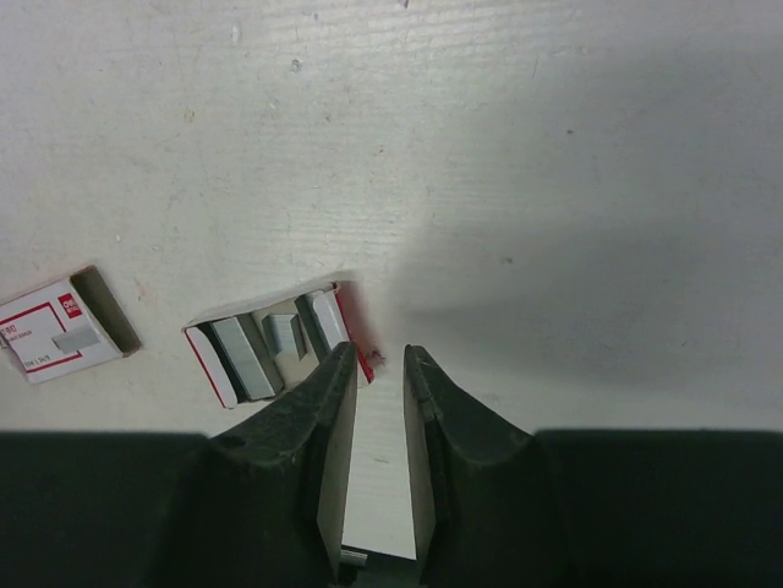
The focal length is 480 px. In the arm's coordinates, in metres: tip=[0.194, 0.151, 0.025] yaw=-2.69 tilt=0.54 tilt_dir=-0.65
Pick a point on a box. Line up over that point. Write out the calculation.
Box: at (64, 327)
Going straight down, the gripper lands at: (398, 319)
Gap right in the image ≈ -0.142 m
Gap up in the image ≈ -0.016 m
Image right, in the arm's axes = (cos(yaw), sin(yaw)) = (cos(-2.69), sin(-2.69)) = (-0.900, -0.436)
Image up, in the arm's axes = (-sin(yaw), cos(yaw)) = (0.436, -0.900)
Move = gap right × image right + gap up × image up = -0.142 × (-0.900, -0.436) + (-0.016) × (0.436, -0.900) = (0.121, 0.076) m
Target = tip + move = (0.194, 0.151) + (0.121, 0.076) = (0.315, 0.227) m
Length of the move = √(0.121² + 0.076²) = 0.143 m
Already lined up (within 0.02 m)? 0.143 ≥ 0.02, so no
